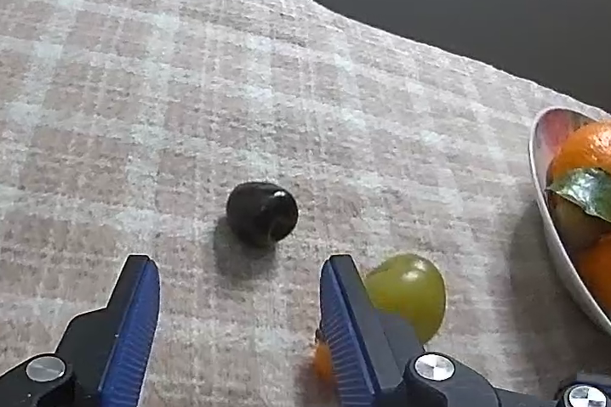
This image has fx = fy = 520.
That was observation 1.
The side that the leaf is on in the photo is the right.
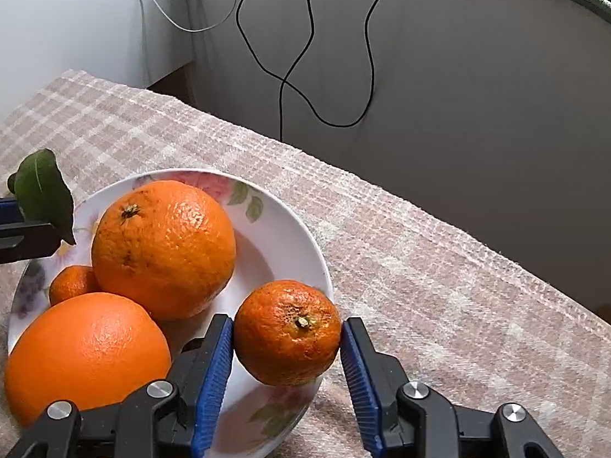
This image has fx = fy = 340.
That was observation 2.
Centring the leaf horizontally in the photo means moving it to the right.
